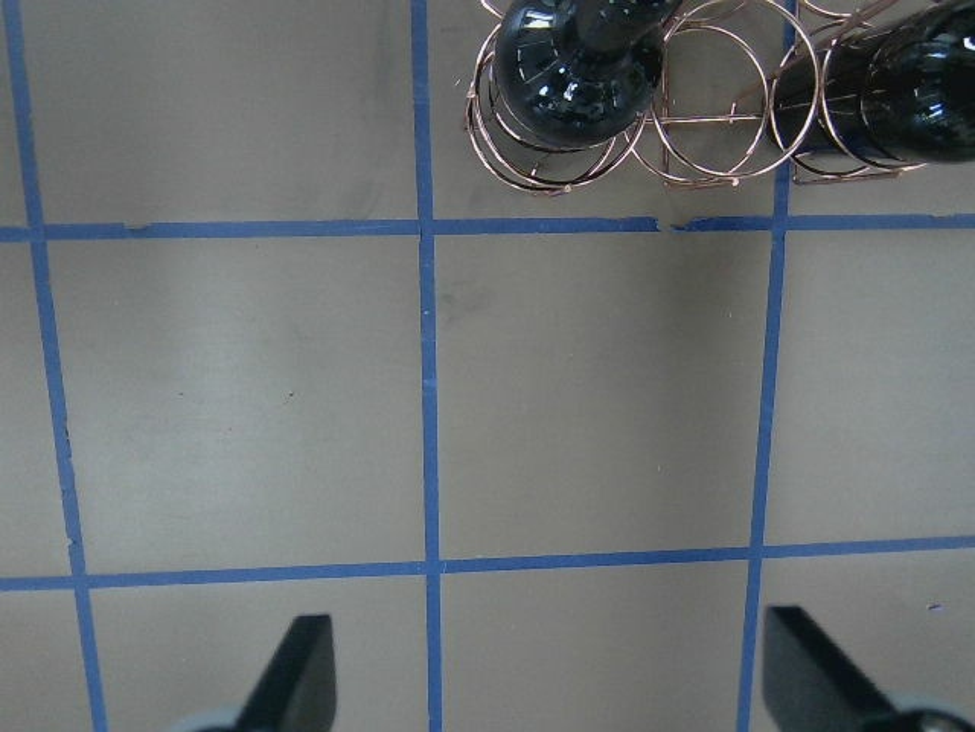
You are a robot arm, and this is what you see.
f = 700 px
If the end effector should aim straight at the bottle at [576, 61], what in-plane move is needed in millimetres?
20 right, 163 up
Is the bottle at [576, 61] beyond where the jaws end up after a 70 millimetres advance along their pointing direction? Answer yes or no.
Yes
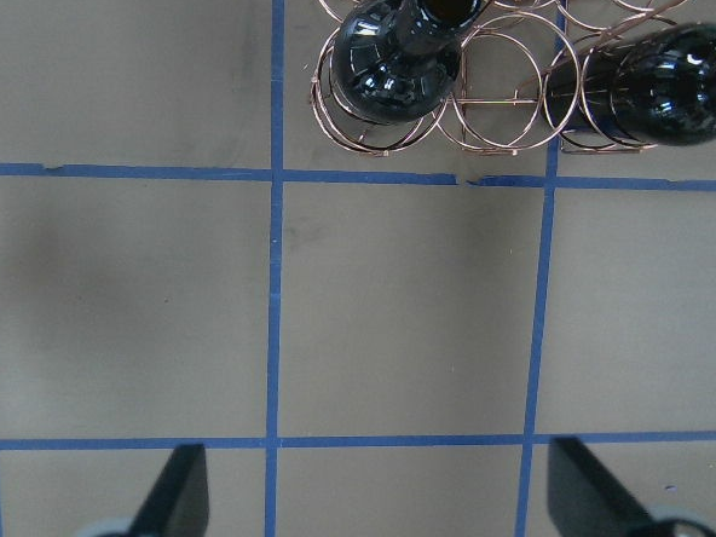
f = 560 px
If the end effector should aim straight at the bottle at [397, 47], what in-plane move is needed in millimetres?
19 right, 143 up
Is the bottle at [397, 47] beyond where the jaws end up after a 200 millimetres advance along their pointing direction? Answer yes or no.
No
